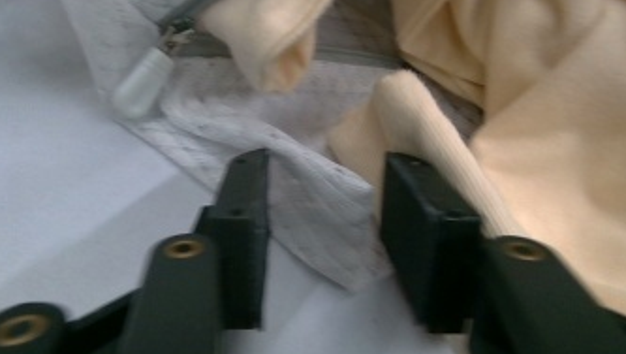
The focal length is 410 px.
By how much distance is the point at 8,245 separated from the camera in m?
0.113

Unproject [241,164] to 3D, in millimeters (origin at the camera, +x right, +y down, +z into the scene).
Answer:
(-17, -3, 98)

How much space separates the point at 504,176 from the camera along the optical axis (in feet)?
0.444

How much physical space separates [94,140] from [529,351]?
0.132m

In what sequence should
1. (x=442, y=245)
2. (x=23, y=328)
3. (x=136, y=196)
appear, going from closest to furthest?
(x=23, y=328) → (x=442, y=245) → (x=136, y=196)

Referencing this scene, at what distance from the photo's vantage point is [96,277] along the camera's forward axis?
4.59 inches

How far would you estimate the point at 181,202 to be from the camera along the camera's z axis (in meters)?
0.120

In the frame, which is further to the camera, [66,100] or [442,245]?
[66,100]

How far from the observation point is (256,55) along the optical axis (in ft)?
0.312

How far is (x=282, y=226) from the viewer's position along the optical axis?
12.3 cm

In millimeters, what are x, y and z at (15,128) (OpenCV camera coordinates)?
(-99, -16, 129)

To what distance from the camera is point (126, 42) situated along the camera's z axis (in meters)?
0.109

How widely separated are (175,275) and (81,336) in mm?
17

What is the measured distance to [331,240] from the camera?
12.2cm

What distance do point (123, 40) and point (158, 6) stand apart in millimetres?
16

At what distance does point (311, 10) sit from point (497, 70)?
0.095 m

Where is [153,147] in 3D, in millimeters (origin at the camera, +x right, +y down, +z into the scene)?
(-51, -9, 127)

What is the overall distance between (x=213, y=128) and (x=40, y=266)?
64 millimetres

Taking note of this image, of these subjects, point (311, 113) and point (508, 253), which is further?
point (311, 113)

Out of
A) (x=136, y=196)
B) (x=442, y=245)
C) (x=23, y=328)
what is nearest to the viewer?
(x=23, y=328)

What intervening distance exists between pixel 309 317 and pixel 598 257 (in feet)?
0.294

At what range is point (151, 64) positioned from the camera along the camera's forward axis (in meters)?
0.108

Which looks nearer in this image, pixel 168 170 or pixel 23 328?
pixel 23 328
